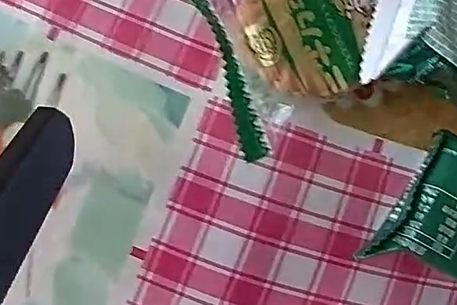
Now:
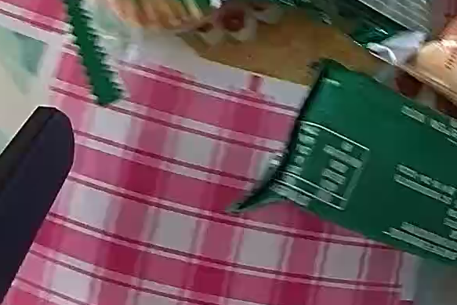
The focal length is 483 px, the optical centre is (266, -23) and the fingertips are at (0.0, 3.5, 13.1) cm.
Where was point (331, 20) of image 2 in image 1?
[450, 96]
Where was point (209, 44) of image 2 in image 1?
[342, 109]
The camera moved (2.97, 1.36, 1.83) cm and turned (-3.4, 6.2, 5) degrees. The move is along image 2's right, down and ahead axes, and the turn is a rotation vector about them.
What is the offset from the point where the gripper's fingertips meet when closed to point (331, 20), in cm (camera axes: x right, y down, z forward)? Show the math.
Match in image 1: (450, 96)
Lens distortion: too large to triangulate
Depth by eye ≈ 14.4 cm
Right of the camera = (x − centre x) × depth / focal length = (331 − 266) × 14.4 / 483 = 1.9 cm
Down from the camera = (y − centre y) × depth / focal length = (20 − (-23)) × 14.4 / 483 = 1.3 cm
From the fingertips = (right, down, depth) − fingertips = (1.9, 1.3, 14.4) − (0.0, 3.5, 13.1) = (1.9, -2.2, 1.3) cm
Is that point where the fingertips would close? no
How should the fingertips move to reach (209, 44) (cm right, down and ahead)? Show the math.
Match in image 1: (342, 109)
Lens distortion: small
Without the rotation = (342, 109) rotated by (3.4, -6.2, -5) degrees = (298, 73)
Parallax in x = 298 − 209 = 89 px
Pixels from centre = 298 − 266 = 32 px
Depth = (focal length × move right − pixels from centre × move ahead) / parallax = (483 × 2.97 − 32 × 1.83) / 89 = (1434.51 − 58.56) / 89 = 1375.95 / 89 = 15.5 cm
Right of the camera = (x − centre x) × depth / focal length = (209 − 266) × 15.5 / 483 = -1.8 cm
Down from the camera = (y − centre y) × depth / focal length = (44 − (-23)) × 15.5 / 483 = 2.2 cm
From the fingertips = (right, down, depth) − fingertips = (-1.8, 2.2, 15.5) − (0.0, 3.5, 13.1) = (-1.8, -1.3, 2.4) cm
Is that point where the fingertips would close? no
